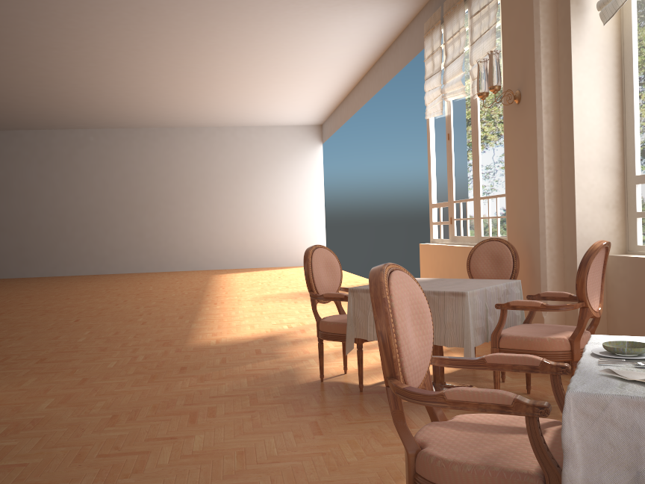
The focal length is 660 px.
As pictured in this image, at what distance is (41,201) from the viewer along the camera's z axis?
17847 mm

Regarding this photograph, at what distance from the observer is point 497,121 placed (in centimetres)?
653

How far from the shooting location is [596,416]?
1.40m

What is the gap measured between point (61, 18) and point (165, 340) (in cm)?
505

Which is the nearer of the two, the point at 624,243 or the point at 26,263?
the point at 624,243

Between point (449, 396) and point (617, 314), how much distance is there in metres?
3.10

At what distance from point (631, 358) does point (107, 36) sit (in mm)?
9533

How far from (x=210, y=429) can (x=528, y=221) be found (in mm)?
2699

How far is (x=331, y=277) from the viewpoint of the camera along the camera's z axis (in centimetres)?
466

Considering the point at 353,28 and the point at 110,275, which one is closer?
the point at 353,28

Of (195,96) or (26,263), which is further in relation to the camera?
(26,263)

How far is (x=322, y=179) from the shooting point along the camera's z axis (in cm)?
1892

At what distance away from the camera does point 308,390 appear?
4284 millimetres

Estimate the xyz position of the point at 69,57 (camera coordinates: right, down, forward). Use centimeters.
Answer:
(-416, -303, 1081)

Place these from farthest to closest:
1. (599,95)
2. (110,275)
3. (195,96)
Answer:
(110,275), (195,96), (599,95)

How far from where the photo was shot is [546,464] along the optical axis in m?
1.60

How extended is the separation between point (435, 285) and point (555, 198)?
1255 millimetres

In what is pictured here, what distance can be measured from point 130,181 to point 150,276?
10.6ft

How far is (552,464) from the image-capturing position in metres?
1.59

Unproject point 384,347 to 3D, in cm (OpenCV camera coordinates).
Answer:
(17, 29, 183)

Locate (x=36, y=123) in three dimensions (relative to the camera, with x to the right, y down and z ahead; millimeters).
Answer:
(-7351, -3038, 16823)

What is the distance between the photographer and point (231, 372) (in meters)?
4.90

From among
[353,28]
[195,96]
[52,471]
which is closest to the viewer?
[52,471]
